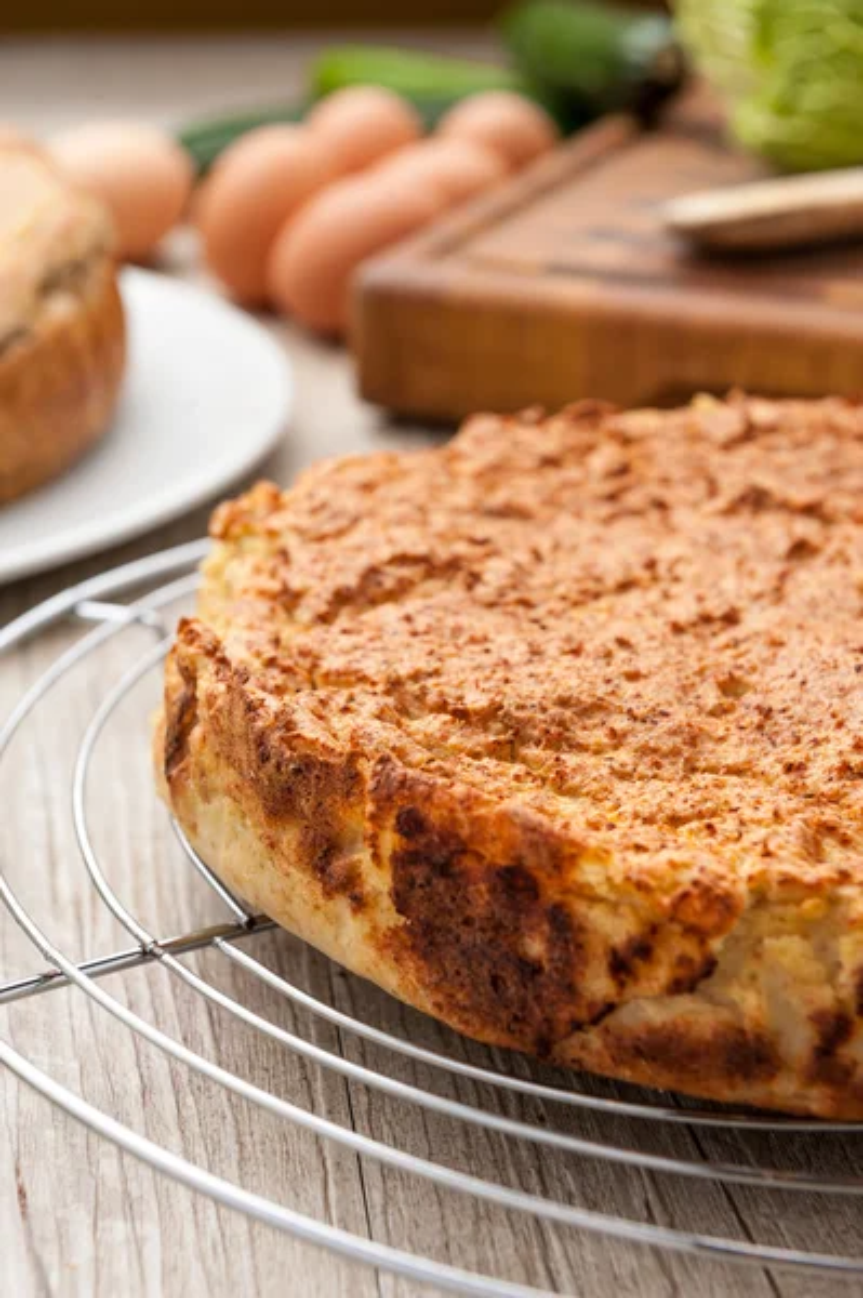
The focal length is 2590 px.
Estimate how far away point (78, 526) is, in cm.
71.2
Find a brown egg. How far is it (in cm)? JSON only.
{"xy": [258, 202], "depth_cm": 86.4}
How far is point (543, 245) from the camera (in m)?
0.793
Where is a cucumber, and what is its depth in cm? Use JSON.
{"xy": [429, 81], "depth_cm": 100.6}
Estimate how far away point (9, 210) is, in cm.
73.6
